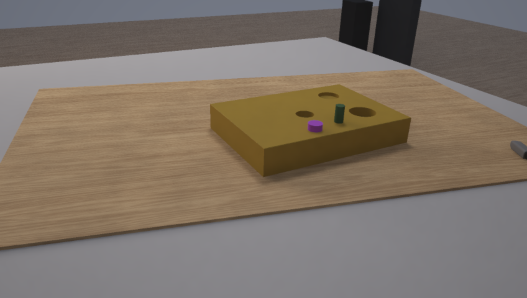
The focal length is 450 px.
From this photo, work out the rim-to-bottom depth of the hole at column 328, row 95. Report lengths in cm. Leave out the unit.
0.5
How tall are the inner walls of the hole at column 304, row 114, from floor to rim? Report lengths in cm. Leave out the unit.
0.7
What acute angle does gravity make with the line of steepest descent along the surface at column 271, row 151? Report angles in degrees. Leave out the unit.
1
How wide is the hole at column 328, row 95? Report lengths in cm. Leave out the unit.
2.7
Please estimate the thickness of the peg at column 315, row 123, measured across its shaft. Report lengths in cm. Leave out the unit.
1.6
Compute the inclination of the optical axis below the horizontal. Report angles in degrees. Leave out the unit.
26
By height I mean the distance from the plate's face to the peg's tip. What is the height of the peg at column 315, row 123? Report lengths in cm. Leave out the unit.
0.7
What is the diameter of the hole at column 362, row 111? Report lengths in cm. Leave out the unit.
3.1
